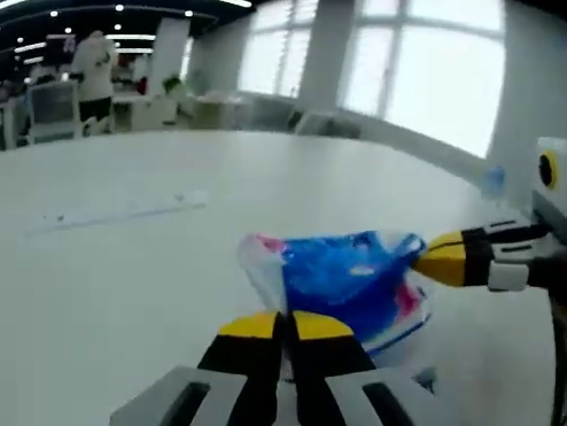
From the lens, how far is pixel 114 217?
275 millimetres

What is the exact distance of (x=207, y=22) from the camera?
417.8 cm

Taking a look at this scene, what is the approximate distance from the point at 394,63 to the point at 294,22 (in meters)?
1.780

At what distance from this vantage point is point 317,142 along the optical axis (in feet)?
3.376

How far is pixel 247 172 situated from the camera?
0.515m

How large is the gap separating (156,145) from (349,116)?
7.557 feet

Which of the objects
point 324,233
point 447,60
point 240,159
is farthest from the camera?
point 447,60

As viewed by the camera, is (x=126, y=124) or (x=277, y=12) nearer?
(x=126, y=124)

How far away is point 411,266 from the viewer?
0.166 metres

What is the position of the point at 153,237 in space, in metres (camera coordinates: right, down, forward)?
(-0.155, 0.029, 0.260)

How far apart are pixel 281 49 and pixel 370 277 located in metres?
3.784

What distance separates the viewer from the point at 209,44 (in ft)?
15.071

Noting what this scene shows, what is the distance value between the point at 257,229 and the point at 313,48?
3.135 metres

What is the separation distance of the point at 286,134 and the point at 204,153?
56.2 cm

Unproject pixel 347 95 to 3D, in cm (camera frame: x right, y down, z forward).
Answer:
(71.1, -129.8, 242.7)

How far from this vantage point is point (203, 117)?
2.910 metres

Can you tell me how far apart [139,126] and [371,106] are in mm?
2595

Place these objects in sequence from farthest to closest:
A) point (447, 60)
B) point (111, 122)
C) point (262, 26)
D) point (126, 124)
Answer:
point (262, 26), point (126, 124), point (111, 122), point (447, 60)

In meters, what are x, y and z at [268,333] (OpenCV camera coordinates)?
(-0.006, 0.046, 0.084)

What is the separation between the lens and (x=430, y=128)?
1.819 m

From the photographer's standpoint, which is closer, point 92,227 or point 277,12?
point 92,227

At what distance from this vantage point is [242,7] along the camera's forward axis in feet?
11.180

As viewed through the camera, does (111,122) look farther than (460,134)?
Yes
